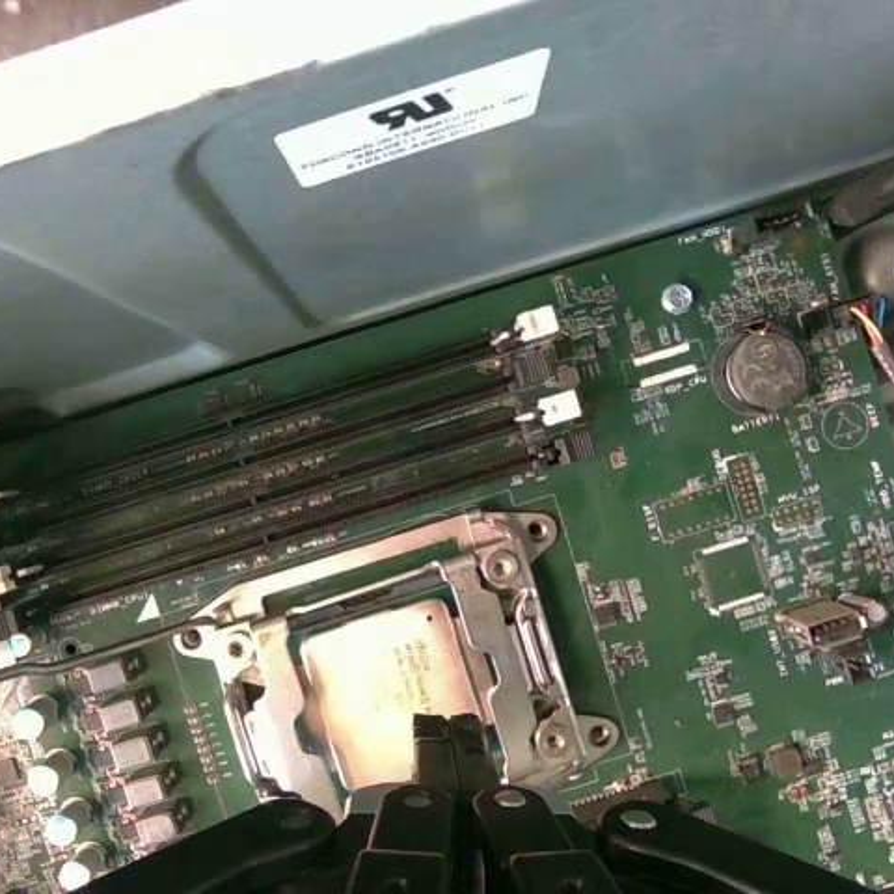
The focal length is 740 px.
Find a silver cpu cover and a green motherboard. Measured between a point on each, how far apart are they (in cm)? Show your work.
Silver cpu cover: pixel (328, 660), depth: about 18.3 cm
Green motherboard: pixel (652, 418), depth: about 19.0 cm
Offset across the image: about 10.3 cm
Depth offset = 19.0 - 18.3 = 0.7 cm
Straight-line distance = sqrt(offset across the image^2 + depth offset^2) = sqrt(10.3^2 + 0.7^2) = 10.3 cm
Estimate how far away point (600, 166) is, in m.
0.122
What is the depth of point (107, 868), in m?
0.193
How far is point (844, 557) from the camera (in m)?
0.191
